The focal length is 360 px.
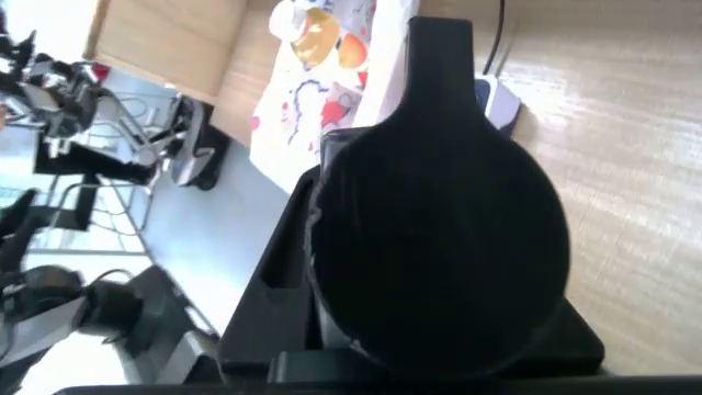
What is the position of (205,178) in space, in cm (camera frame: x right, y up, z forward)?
(-85.5, 10.2, 210.7)

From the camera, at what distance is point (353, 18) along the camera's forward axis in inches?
17.50

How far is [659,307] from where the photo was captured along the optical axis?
0.850ft

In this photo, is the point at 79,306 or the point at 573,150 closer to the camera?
the point at 573,150

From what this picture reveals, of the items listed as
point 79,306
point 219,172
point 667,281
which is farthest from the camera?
point 219,172

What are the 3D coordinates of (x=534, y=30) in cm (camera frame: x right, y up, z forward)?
(18.8, 16.9, 36.4)

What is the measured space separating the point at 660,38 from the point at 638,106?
2.30 inches

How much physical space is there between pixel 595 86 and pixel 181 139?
2022 mm

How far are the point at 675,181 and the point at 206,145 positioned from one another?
76.85 inches

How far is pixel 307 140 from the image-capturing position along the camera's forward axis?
0.51 meters

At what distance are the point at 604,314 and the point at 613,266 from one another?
3.8cm

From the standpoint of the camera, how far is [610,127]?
302 millimetres

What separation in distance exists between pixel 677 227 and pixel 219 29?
84.5cm

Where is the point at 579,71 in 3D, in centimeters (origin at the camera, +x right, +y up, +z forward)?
(21.0, 11.4, 32.8)

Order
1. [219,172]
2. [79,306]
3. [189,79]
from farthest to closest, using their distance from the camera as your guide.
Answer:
[219,172] > [189,79] > [79,306]

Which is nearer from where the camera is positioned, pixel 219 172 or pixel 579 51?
pixel 579 51

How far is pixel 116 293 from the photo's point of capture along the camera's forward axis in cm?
55.3

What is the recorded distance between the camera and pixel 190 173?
188.8 centimetres

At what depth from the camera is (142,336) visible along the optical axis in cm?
54.5

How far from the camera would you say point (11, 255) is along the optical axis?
440 mm

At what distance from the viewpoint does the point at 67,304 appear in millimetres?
498

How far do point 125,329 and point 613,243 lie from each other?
25.46 inches
